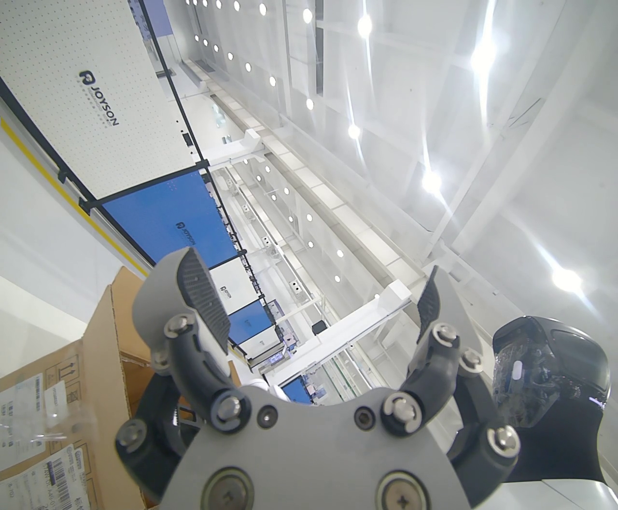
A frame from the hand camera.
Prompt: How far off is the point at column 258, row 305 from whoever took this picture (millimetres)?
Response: 4365 millimetres.

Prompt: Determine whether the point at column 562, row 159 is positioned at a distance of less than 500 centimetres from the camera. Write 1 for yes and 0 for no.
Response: 1

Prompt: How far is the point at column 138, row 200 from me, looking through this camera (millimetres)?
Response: 2107 millimetres.

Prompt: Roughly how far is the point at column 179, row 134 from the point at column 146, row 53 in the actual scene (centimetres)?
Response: 58.6 centimetres.

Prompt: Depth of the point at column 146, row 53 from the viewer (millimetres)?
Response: 1487 millimetres.

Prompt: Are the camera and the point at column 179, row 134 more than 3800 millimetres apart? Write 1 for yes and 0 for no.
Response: 0

